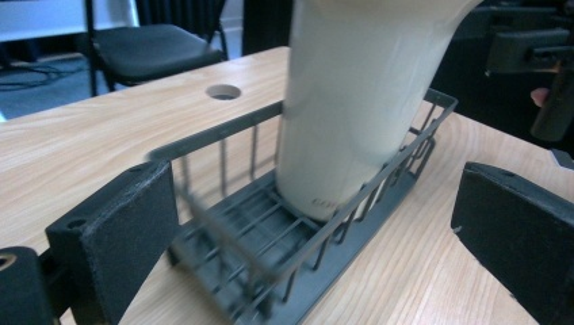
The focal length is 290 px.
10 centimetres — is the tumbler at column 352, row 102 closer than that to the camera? no
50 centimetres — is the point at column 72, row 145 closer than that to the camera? yes
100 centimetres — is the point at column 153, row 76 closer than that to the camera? yes
